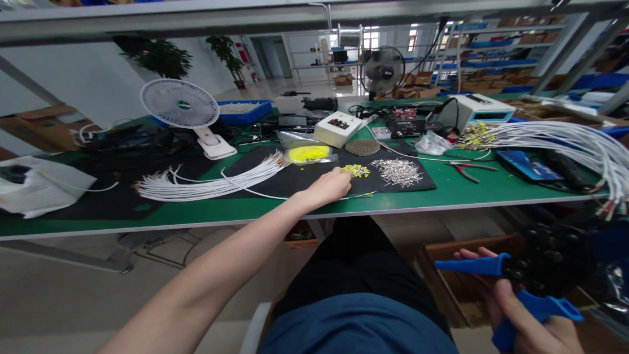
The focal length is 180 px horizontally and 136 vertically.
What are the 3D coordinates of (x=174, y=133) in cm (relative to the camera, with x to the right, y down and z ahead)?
(-49.6, -21.0, 75.6)

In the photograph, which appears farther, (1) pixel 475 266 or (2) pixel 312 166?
(2) pixel 312 166

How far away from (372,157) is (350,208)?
275mm

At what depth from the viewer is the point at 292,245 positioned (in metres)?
1.080

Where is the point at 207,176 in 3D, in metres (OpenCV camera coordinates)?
(-0.331, -0.004, 0.640)

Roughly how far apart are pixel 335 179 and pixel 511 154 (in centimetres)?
56.7

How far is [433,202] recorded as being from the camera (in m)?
0.362

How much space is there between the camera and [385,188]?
426mm

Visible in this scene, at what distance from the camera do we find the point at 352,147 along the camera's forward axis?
0.606 m

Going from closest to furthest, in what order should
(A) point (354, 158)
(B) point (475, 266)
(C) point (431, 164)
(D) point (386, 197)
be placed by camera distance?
(B) point (475, 266)
(D) point (386, 197)
(C) point (431, 164)
(A) point (354, 158)

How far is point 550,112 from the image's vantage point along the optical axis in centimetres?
45.1

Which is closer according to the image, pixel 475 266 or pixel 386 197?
pixel 475 266

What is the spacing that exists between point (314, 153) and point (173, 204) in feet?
1.368

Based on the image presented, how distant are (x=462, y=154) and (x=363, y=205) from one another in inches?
16.65

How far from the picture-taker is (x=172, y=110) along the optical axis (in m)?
0.593

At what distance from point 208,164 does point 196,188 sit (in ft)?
0.668

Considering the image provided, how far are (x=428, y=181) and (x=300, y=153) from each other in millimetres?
424

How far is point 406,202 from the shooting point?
14.77 inches

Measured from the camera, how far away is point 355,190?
440mm

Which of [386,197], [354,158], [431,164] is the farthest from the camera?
[354,158]

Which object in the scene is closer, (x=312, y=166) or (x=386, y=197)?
(x=386, y=197)

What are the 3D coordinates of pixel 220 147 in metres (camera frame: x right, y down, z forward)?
(-0.333, -0.145, 0.730)

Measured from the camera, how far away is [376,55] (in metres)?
1.254
